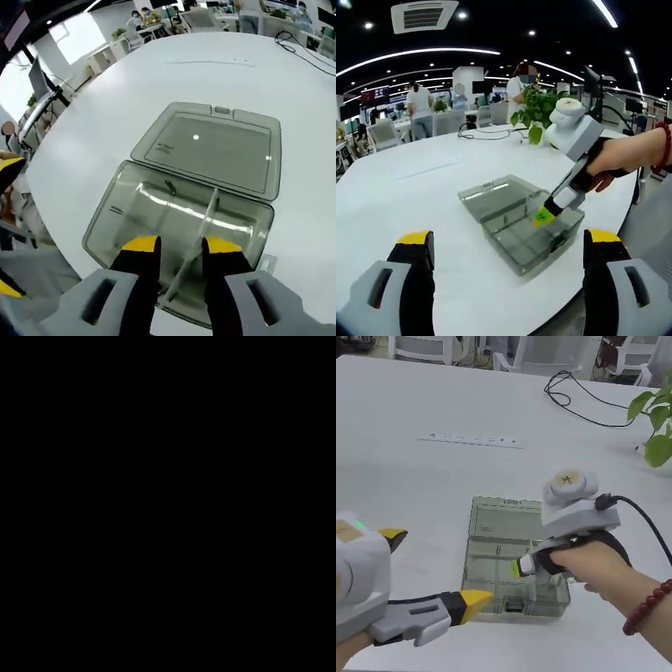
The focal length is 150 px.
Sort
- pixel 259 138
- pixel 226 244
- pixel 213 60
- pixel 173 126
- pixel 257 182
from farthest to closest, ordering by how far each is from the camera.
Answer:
pixel 213 60 → pixel 173 126 → pixel 259 138 → pixel 257 182 → pixel 226 244

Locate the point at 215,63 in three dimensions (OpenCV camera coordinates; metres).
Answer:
(0.121, -0.289, 0.316)

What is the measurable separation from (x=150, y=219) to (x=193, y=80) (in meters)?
0.30

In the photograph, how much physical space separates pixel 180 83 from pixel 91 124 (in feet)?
0.78

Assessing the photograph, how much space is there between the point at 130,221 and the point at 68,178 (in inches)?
7.69

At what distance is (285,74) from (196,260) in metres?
0.44

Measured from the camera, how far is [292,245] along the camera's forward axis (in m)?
0.10

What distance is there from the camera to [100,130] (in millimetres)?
301

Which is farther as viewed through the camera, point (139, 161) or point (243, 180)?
point (139, 161)

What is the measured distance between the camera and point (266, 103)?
0.20 meters

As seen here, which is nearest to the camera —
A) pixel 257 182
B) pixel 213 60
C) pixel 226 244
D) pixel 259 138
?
pixel 226 244

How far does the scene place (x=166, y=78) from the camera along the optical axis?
331mm

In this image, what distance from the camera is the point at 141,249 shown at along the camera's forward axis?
0.256ft

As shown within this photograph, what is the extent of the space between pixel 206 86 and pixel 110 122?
217 millimetres

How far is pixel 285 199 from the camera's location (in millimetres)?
125

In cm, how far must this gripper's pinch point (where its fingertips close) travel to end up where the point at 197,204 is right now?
4.5

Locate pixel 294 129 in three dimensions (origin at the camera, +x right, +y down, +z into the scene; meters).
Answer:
(0.191, -0.060, 0.158)

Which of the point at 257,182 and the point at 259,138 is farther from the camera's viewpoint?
the point at 259,138

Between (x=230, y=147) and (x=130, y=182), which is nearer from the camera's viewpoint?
(x=230, y=147)

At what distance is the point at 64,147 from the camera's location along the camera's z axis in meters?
0.34

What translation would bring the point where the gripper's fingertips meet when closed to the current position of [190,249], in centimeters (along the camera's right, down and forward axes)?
(0.6, 2.0, 1.3)

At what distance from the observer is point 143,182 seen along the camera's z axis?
0.626 feet

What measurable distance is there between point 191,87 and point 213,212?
0.25 metres

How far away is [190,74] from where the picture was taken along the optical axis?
0.31 metres

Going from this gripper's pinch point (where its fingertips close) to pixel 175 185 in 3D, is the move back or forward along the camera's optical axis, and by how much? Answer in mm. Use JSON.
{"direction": "forward", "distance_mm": 32}

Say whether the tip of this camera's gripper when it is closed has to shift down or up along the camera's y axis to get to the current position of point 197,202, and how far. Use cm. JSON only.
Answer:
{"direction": "up", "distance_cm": 2.6}

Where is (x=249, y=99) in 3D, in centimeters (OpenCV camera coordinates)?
(14.1, -12.2, 21.2)
